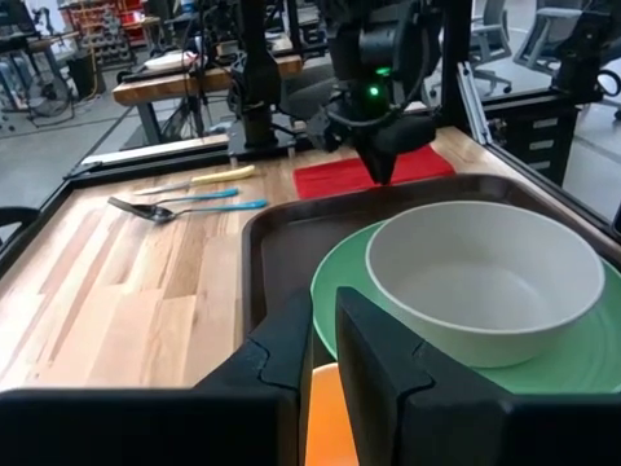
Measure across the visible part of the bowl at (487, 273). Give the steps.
Real size: about 16.9 cm
Edge pixels: (394, 216), (566, 330)
Size in pixels = sqrt((566 - 394)^2 + (330 - 216)^2) = 206 px
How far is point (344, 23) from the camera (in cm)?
46.5
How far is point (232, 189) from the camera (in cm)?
69.1
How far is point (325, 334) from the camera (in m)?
0.336
